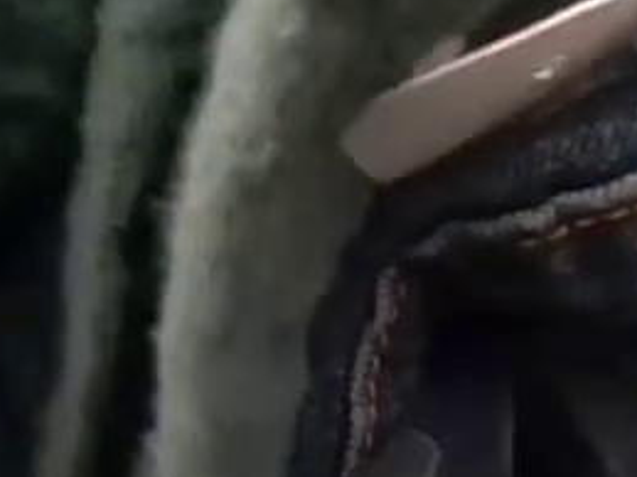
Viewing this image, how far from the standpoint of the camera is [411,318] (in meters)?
0.089

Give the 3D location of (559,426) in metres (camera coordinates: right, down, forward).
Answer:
(0.024, 0.019, 0.076)

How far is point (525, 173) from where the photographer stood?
0.082 meters

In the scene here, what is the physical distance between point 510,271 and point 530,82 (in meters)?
0.020

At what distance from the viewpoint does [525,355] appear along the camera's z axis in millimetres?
86

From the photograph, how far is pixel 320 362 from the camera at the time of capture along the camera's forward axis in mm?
86

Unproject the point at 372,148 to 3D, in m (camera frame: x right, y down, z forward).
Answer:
(0.006, -0.009, 0.083)

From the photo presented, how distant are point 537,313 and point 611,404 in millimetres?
16

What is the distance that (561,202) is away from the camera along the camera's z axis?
7.9cm

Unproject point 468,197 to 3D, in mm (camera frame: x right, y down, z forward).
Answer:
(16, -4, 84)

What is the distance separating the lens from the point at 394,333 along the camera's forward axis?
0.289ft

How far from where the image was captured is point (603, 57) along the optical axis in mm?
80

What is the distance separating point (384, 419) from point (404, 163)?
0.028 m

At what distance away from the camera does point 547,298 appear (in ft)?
0.276

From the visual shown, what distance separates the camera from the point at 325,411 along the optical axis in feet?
0.284
